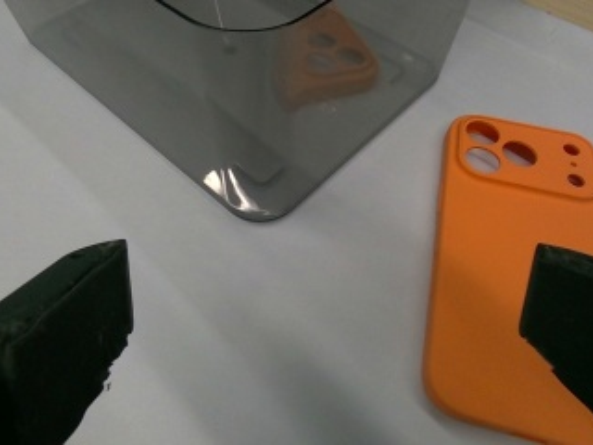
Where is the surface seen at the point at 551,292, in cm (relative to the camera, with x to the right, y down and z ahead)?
(5.0, 1.4, 8.1)

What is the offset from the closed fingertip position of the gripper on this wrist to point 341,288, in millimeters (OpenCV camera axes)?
(14, 22, 60)

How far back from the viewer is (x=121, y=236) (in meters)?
0.182

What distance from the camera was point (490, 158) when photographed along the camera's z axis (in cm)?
20.0

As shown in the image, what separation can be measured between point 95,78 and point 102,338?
17.8cm

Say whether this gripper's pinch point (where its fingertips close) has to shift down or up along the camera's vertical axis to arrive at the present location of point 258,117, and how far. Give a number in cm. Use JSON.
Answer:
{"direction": "up", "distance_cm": 4.2}

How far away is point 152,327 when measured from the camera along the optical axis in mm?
161

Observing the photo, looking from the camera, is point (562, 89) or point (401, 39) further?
point (562, 89)

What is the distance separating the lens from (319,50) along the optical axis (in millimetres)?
127

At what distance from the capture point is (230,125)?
13.9cm

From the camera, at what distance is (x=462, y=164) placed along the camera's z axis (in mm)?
194

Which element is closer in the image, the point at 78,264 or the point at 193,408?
the point at 78,264

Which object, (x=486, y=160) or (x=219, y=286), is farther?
(x=486, y=160)

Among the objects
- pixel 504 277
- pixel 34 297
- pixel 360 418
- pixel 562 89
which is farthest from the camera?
pixel 562 89

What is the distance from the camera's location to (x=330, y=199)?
0.197 m

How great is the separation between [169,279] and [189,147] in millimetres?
57

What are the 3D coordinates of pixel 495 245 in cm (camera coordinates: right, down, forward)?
(8.6, 1.0, 17.6)

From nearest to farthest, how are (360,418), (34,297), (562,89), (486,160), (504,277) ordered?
1. (34,297)
2. (360,418)
3. (504,277)
4. (486,160)
5. (562,89)

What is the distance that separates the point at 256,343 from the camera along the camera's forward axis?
159 mm

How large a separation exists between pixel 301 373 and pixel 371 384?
2.7 cm

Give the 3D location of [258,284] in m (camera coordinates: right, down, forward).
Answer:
(-0.016, 0.027, 0.172)

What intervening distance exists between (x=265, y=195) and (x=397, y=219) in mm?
63

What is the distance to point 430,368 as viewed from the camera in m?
0.150

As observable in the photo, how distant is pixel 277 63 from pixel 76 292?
3.25 inches

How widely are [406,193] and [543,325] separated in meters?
0.123

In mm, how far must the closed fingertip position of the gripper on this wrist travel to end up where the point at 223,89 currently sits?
56

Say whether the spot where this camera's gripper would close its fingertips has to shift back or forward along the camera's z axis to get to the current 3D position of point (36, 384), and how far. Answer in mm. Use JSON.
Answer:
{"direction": "back", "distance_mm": 56}
